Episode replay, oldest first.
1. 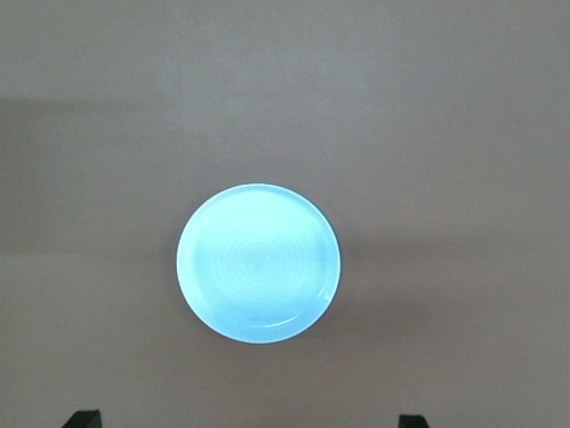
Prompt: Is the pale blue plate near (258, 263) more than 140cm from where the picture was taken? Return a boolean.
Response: False

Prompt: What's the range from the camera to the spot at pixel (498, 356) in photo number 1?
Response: Approximately 59cm.

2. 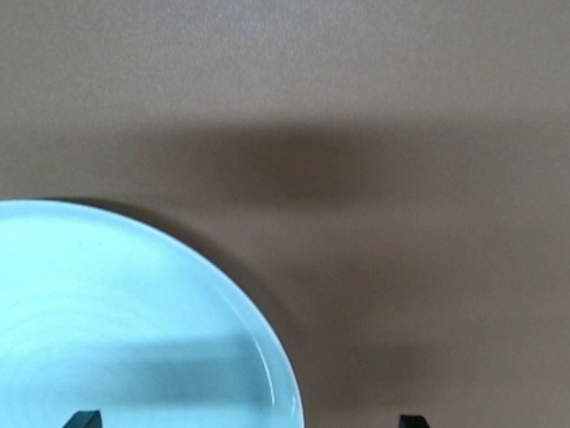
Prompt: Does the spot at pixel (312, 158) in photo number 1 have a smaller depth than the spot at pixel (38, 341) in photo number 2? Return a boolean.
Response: False

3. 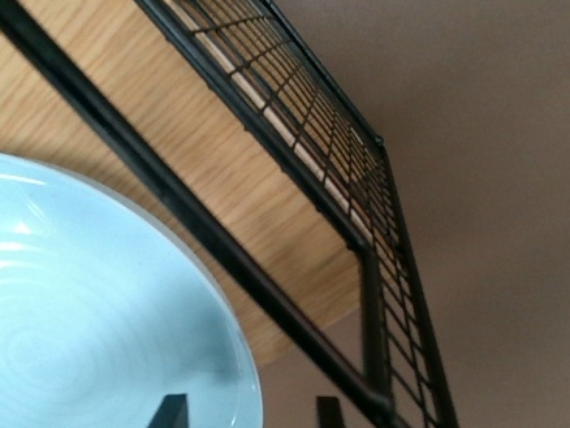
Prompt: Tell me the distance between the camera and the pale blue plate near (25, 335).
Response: Approximately 19cm.

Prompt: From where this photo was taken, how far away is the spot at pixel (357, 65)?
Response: Approximately 30cm.

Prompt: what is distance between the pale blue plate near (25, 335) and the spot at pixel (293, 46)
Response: Approximately 20cm.

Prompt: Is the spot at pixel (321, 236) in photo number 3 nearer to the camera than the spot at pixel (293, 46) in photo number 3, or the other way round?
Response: The spot at pixel (321, 236) in photo number 3.

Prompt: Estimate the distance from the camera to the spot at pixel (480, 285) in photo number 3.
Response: Approximately 35cm.

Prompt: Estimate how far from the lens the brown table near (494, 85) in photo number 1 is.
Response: Approximately 56cm.

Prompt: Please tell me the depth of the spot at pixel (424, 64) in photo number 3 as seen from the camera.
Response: Approximately 30cm.

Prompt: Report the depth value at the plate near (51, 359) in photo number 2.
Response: Approximately 20cm.

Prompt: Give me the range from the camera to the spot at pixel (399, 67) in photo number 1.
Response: Approximately 56cm.

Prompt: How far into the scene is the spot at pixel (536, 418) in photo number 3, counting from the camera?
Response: Approximately 38cm.

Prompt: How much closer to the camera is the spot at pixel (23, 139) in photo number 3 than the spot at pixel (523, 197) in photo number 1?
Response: 40cm.

